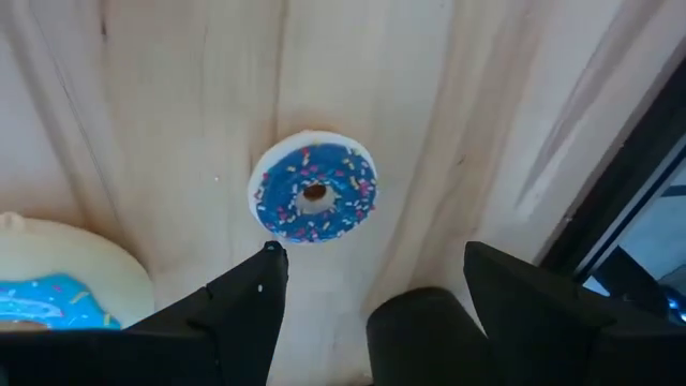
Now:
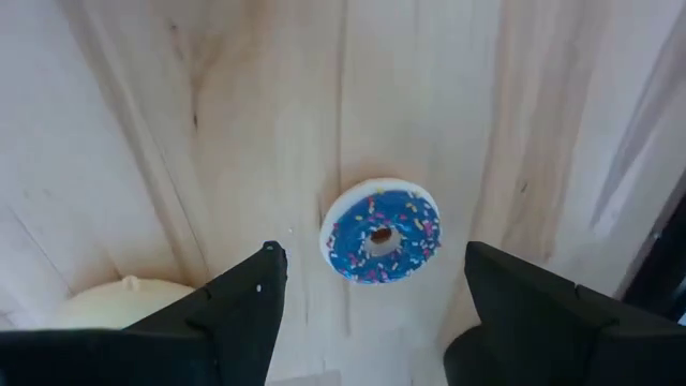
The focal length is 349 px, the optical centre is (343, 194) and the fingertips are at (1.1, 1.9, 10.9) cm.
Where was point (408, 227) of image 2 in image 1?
[343, 185]
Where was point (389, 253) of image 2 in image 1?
[321, 212]
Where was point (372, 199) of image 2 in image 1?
[307, 151]
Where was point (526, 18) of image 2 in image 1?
out of view
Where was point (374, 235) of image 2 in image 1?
[307, 191]
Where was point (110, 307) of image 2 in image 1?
out of view
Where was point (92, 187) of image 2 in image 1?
out of view
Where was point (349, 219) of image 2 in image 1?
[281, 170]
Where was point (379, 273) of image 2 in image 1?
[309, 232]
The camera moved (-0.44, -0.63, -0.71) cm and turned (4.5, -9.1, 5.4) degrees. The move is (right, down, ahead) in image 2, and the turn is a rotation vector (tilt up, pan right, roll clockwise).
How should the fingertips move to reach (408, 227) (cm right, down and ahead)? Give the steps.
Match in image 1: (343, 185)
Lens distortion: small
Corrected for the turn = (343, 185) rotated by (-4.5, 9.1, -5.4) degrees = (399, 210)
Shift in y = 210 - 227 = -17 px
Pixels from centre = 210 - 194 = 16 px
Depth = (focal length · move down - pixels from centre · move ahead) / shift = (349 · (-0.63) - 16 · (-0.71)) / (-17) = (-219.87 - (-11.36)) / (-17) = -208.51 / (-17) = 12.3 cm
Right of the camera = (x - centre x) · depth / focal length = (408 - 343) · 12.3 / 349 = 2.3 cm
Down from the camera = (y - centre y) · depth / focal length = (227 - 194) · 12.3 / 349 = 1.2 cm
Offset = (right, down, depth) - fingertips = (2.3, 1.2, 12.3) - (1.1, 1.9, 10.9) = (1.2, -0.7, 1.4) cm
Between the fingers? no
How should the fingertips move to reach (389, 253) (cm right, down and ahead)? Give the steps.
Match in image 1: (321, 212)
Lens distortion: small
Corrected for the turn = (321, 212) rotated by (-4.5, 9.1, -5.4) degrees = (380, 239)
Shift in y = 239 - 253 = -14 px
Pixels from centre = 239 - 194 = 45 px
Depth = (focal length · move down - pixels from centre · move ahead) / shift = (349 · (-0.63) - 45 · (-0.71)) / (-14) = (-219.87 - (-31.95)) / (-14) = -187.92 / (-14) = 13.4 cm
Right of the camera = (x - centre x) · depth / focal length = (389 - 343) · 13.4 / 349 = 1.8 cm
Down from the camera = (y - centre y) · depth / focal length = (253 - 194) · 13.4 / 349 = 2.3 cm
Offset = (right, down, depth) - fingertips = (1.8, 2.3, 13.4) - (1.1, 1.9, 10.9) = (0.7, 0.4, 2.5) cm
Between the fingers? no
